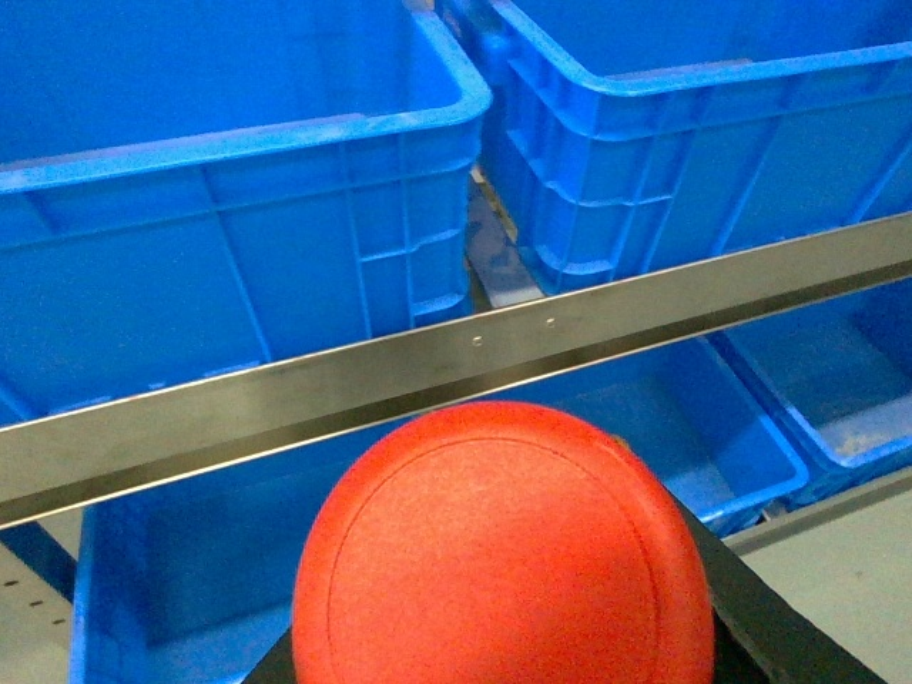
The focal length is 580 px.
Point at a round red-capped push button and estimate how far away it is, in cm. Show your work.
Location: (500, 553)
Edge pixels: (307, 542), (693, 542)
Apparent size = 693 − 307 = 386 px
Physical size ≈ 4.4 cm
Distance from the camera = focal length × physical size / apparent size = 580 × 4.4 / 386 = 6.6 cm
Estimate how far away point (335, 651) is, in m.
0.060
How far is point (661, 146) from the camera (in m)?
0.340
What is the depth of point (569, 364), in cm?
46.5
